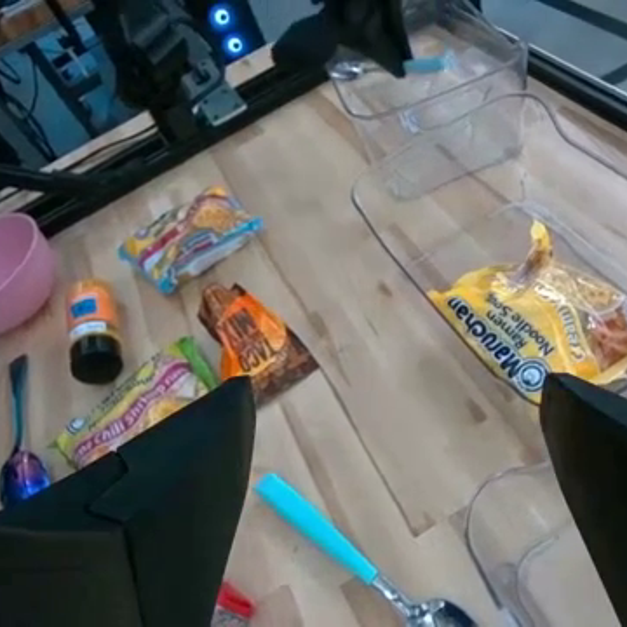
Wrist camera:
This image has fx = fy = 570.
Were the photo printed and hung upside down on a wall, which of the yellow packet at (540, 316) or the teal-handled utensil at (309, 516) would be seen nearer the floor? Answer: The yellow packet.
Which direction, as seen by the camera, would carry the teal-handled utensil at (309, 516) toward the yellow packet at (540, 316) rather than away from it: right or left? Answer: Right.
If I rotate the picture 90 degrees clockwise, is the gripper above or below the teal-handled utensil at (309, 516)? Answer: Below.
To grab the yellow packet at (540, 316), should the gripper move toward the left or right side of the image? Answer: Right.
